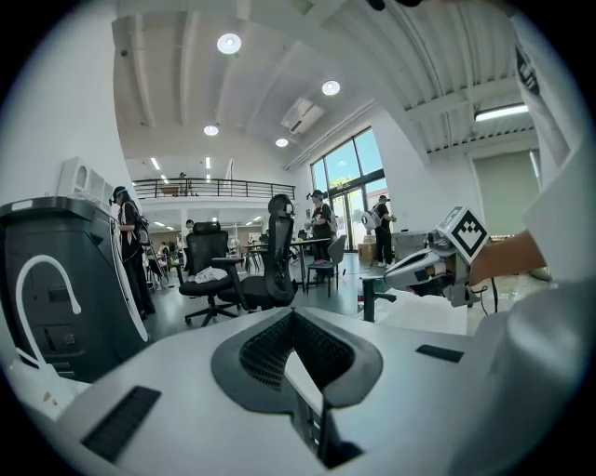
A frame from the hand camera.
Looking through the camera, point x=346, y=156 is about 4.5 m away.
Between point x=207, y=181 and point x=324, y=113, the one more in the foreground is point x=324, y=113.
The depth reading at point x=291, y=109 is 3.6 m.
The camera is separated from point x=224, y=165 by 5.6 m.
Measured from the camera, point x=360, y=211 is 4.5 m away.
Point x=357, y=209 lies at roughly 4.6 m from the camera.
